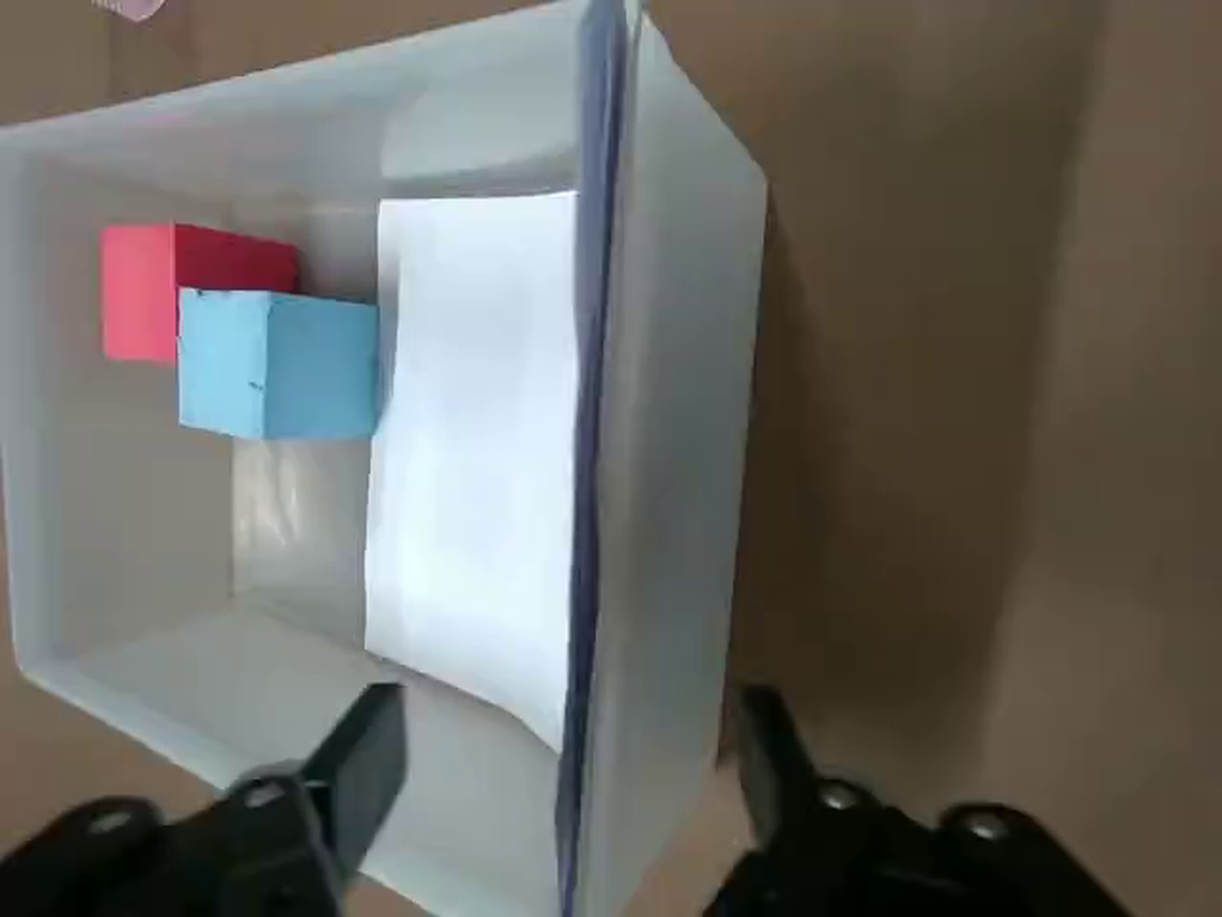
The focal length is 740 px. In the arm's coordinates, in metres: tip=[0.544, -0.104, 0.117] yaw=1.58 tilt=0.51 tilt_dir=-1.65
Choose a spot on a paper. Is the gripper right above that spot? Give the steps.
Paper: pixel (468, 553)
Where the gripper would land: (576, 708)
Error right in the picture ~ -0.132 m
Error up in the picture ~ 0.000 m
Picture right, in the arm's axes = (cos(yaw), sin(yaw)) = (cos(1.58), sin(1.58)) = (-0.009, 1.000)
Picture up, in the arm's axes = (-sin(yaw), cos(yaw)) = (-1.000, -0.009)
Move = error right * picture right + error up * picture up = -0.132 * (-0.009, 1.000) + 0.000 * (-1.000, -0.009) = (0.001, -0.132) m
Target = tip + move = (0.544, -0.104) + (0.001, -0.132) = (0.545, -0.236) m
Distance to move = sqrt(0.001**2 + (-0.132)**2) = 0.132 m
Lined up (within 0.02 m)? 0.132 >= 0.02, so no
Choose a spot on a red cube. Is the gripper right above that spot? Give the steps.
Red cube: pixel (155, 258)
Where the gripper would land: (576, 708)
Error right in the picture ~ -0.256 m
Error up in the picture ~ 0.129 m
Picture right, in the arm's axes = (cos(yaw), sin(yaw)) = (cos(1.58), sin(1.58)) = (-0.009, 1.000)
Picture up, in the arm's axes = (-sin(yaw), cos(yaw)) = (-1.000, -0.009)
Move = error right * picture right + error up * picture up = -0.256 * (-0.009, 1.000) + 0.129 * (-1.000, -0.009) = (-0.127, -0.257) m
Target = tip + move = (0.544, -0.104) + (-0.127, -0.257) = (0.417, -0.361) m
Distance to move = sqrt((-0.127)**2 + (-0.257)**2) = 0.287 m
Lined up (within 0.02 m)? 0.287 >= 0.02, so no
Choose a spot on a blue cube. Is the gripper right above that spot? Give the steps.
Blue cube: pixel (273, 363)
Where the gripper would land: (576, 708)
Error right in the picture ~ -0.184 m
Error up in the picture ~ 0.082 m
Picture right, in the arm's axes = (cos(yaw), sin(yaw)) = (cos(1.58), sin(1.58)) = (-0.009, 1.000)
Picture up, in the arm's axes = (-sin(yaw), cos(yaw)) = (-1.000, -0.009)
Move = error right * picture right + error up * picture up = -0.184 * (-0.009, 1.000) + 0.082 * (-1.000, -0.009) = (-0.080, -0.185) m
Target = tip + move = (0.544, -0.104) + (-0.080, -0.185) = (0.464, -0.289) m
Distance to move = sqrt((-0.080)**2 + (-0.185)**2) = 0.202 m
Lined up (within 0.02 m)? 0.202 >= 0.02, so no
